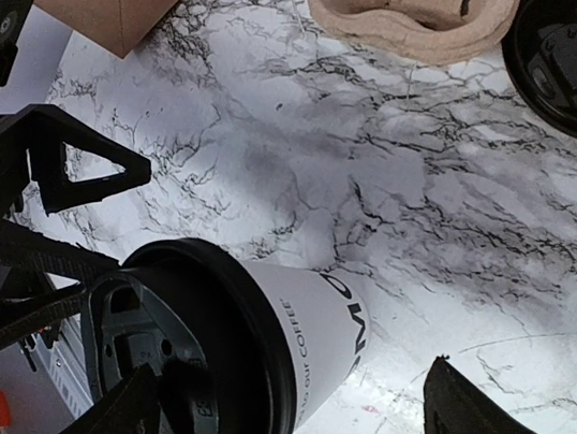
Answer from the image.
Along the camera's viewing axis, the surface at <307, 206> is 21.5 cm out.
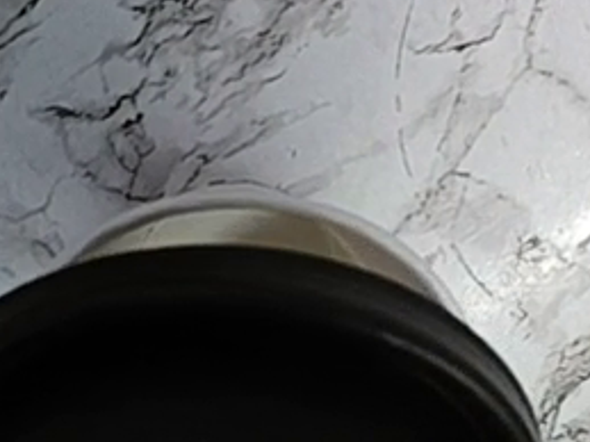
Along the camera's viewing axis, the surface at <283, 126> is 22.7 cm out.
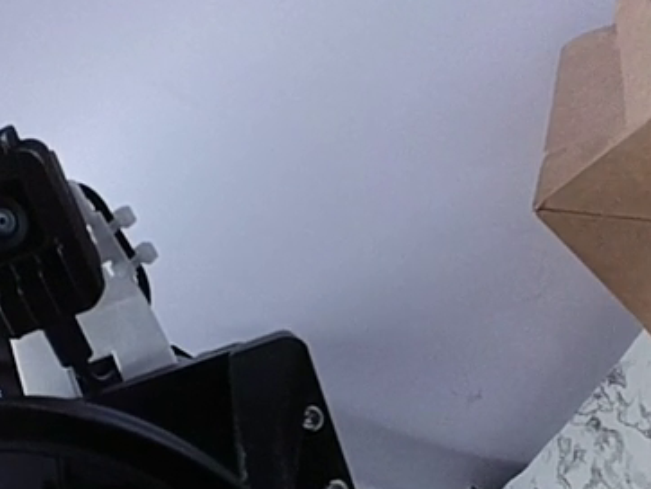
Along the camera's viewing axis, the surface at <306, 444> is 16.2 cm out.
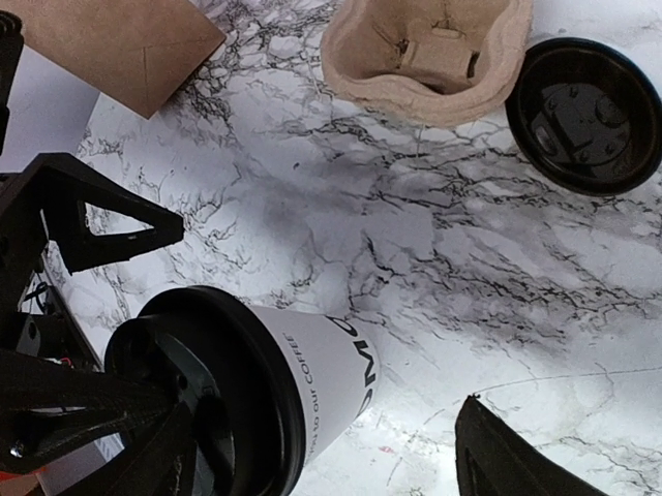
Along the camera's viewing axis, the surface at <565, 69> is 14.7 cm out.
